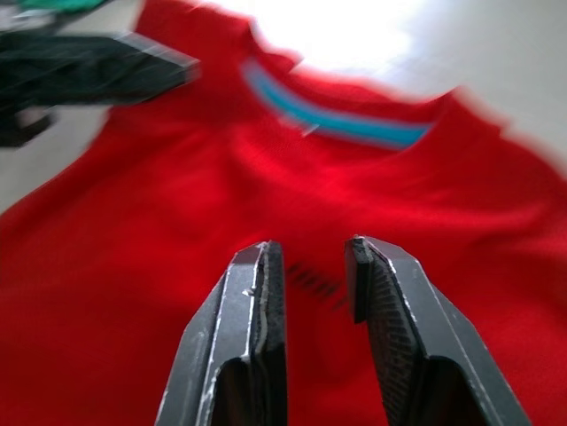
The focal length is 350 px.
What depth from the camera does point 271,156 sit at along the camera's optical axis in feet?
0.568

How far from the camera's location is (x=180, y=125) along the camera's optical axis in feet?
0.623

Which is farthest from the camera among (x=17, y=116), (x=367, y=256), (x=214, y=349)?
(x=17, y=116)

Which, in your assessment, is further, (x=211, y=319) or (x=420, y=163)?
(x=420, y=163)

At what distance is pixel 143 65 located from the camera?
6.51 inches

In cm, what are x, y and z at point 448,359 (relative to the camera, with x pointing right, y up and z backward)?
(2.8, -2.5, -5.8)

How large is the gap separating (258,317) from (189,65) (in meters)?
0.150

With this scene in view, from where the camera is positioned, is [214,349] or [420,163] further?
[420,163]

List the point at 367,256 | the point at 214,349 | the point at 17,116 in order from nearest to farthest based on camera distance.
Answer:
the point at 214,349, the point at 367,256, the point at 17,116

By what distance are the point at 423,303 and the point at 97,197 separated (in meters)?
0.163

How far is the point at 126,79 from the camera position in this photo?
0.543 ft

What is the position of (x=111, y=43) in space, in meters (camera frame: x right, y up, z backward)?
(-0.081, 0.079, -0.161)

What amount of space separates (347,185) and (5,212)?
0.170 metres

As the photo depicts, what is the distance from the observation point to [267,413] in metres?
0.062

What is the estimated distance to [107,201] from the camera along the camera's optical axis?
0.171 metres

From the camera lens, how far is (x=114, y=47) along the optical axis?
0.160 meters

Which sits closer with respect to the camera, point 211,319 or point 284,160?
point 211,319

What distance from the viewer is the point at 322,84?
205mm

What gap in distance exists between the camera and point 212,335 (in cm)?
6.2

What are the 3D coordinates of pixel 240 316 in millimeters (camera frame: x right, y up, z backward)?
(-8, -19, -64)

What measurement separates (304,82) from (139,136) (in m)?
0.099

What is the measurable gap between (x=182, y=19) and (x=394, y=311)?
19.9 cm

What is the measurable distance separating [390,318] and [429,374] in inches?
0.52
